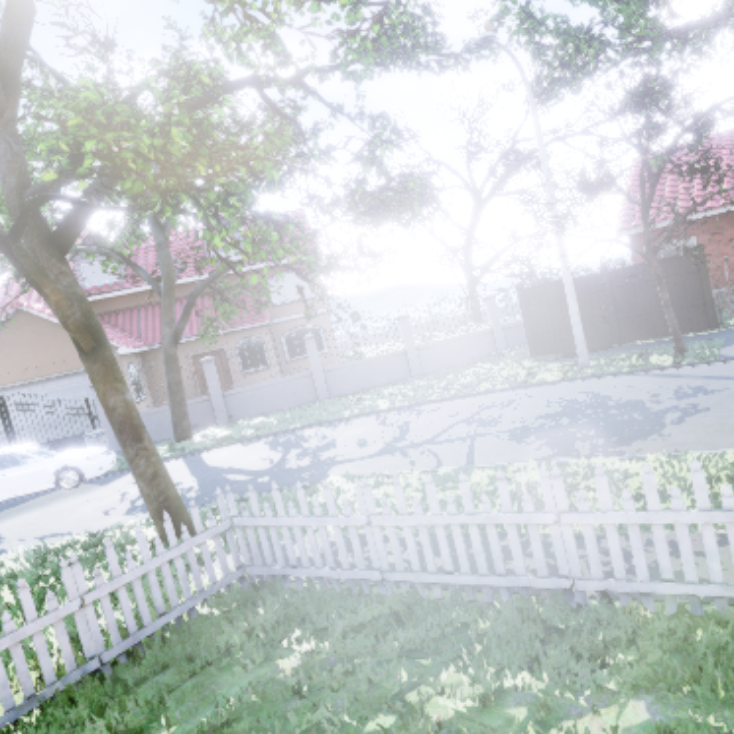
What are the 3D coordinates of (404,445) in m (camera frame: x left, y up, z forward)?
(-0.89, -1.68, 13.50)

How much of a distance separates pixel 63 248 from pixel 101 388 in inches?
81.4

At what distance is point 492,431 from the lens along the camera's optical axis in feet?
41.6

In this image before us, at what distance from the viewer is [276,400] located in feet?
79.9

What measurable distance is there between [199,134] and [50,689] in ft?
24.2

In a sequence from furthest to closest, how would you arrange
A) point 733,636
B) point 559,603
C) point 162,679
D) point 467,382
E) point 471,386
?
point 467,382, point 471,386, point 162,679, point 559,603, point 733,636

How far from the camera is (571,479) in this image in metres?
8.43

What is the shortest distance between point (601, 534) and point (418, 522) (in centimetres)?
203

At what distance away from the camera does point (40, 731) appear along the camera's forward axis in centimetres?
533

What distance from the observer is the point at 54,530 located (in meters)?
13.9

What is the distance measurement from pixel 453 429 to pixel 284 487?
153 inches

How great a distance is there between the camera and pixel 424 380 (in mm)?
22970

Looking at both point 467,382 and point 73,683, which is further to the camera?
point 467,382

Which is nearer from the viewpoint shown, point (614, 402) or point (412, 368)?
point (614, 402)

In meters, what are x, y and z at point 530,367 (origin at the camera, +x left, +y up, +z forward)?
(-5.45, 0.00, 20.06)

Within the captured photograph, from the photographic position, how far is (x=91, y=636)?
20.5 ft

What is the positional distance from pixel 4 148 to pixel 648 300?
16.5m

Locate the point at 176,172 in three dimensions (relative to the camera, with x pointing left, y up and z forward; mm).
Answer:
(1874, 1988, 6757)

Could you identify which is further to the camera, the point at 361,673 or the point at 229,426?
the point at 229,426

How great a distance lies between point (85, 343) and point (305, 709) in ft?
22.5

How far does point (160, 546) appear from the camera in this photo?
22.5 ft

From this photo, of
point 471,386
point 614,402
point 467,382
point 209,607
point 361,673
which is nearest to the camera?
point 361,673

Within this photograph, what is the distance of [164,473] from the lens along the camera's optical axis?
1029cm
